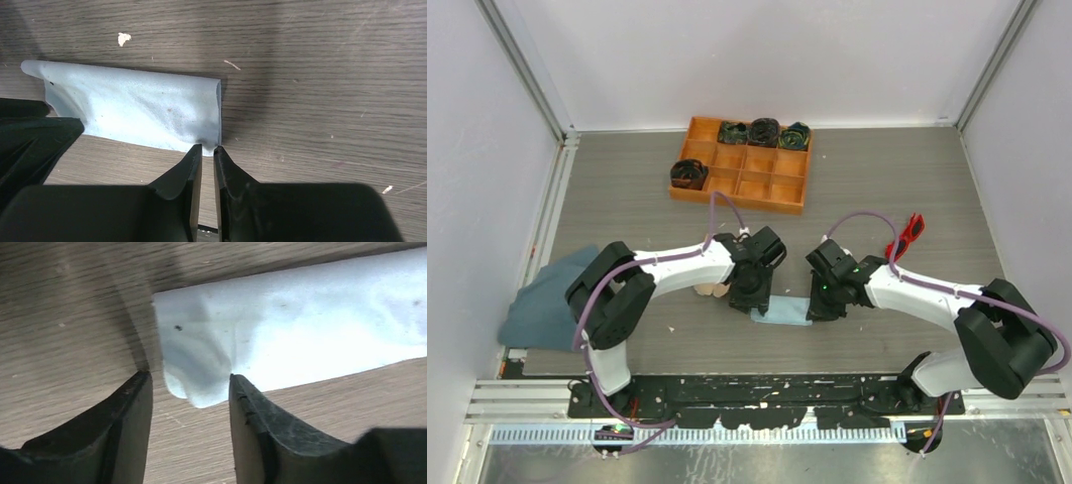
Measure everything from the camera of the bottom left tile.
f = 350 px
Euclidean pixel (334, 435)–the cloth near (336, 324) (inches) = 4
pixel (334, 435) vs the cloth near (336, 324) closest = cloth near (336, 324)
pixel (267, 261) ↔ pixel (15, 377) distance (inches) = 4
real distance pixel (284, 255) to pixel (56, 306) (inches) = 3
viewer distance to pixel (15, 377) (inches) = 5
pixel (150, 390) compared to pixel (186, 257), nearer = pixel (186, 257)
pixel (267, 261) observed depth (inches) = 5
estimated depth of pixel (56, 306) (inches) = 5
